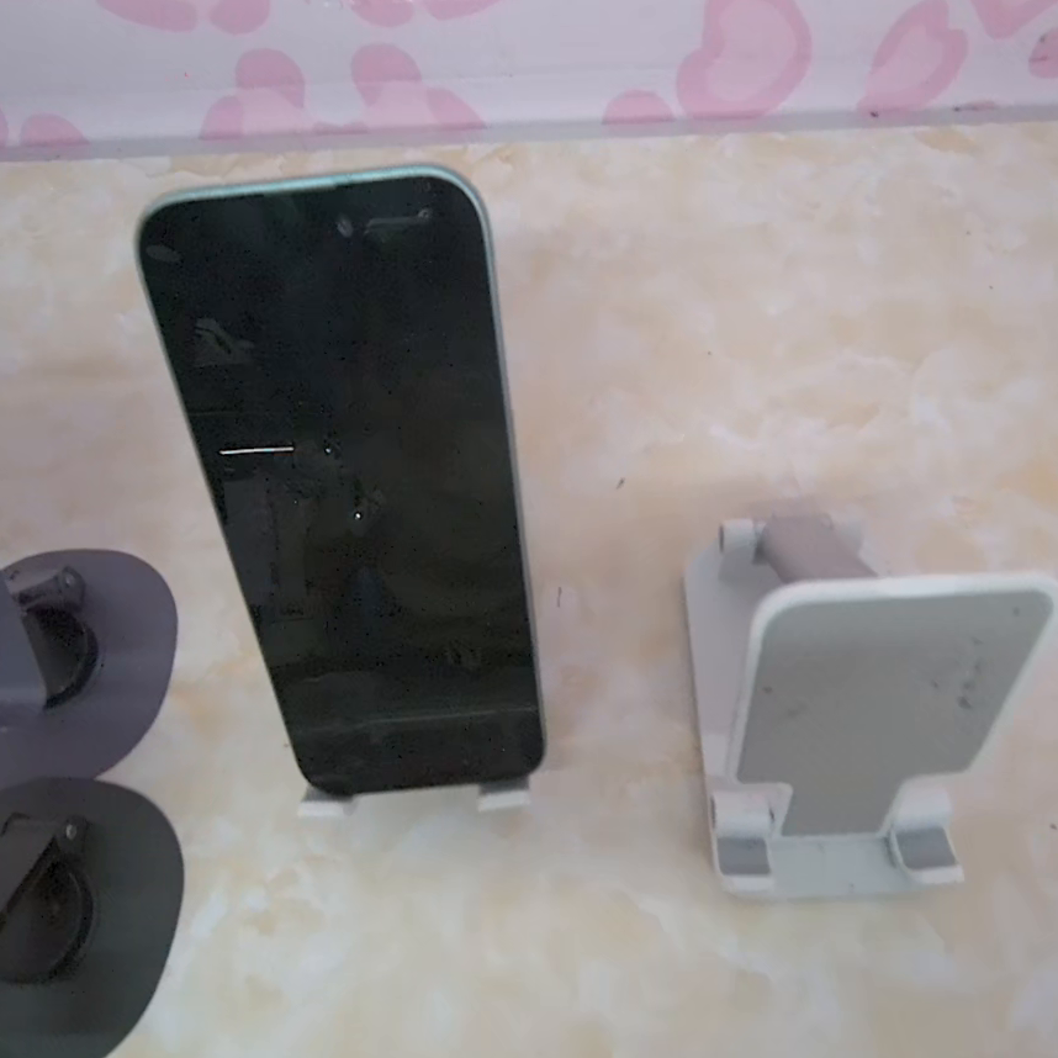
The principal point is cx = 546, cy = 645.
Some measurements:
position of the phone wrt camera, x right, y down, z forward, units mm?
(-47, -35, 189)

